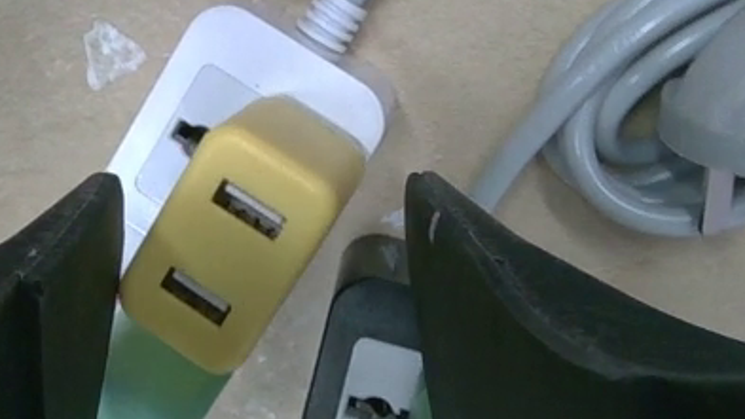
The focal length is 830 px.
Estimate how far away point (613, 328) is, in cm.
7.8
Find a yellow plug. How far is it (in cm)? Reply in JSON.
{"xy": [272, 175], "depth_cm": 13.3}
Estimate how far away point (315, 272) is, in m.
0.213
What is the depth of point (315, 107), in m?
0.175
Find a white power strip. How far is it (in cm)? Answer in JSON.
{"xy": [243, 61], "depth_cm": 17.7}
